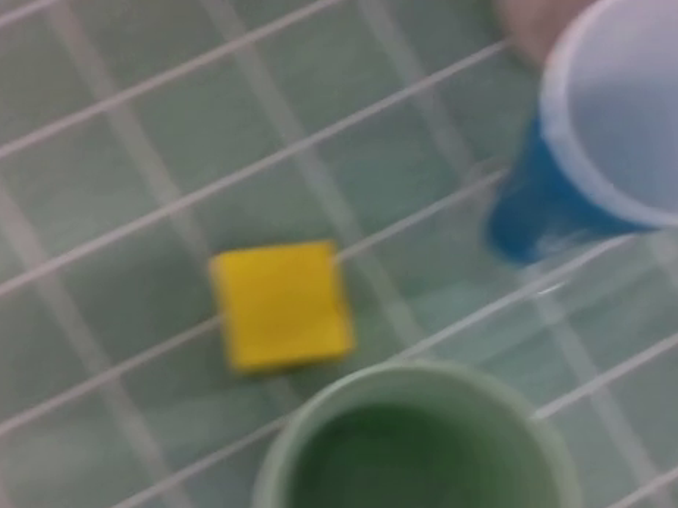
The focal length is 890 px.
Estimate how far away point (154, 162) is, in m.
0.315
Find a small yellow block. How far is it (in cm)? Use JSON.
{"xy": [279, 292], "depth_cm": 27.7}
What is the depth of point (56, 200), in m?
0.309
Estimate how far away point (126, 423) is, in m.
0.302
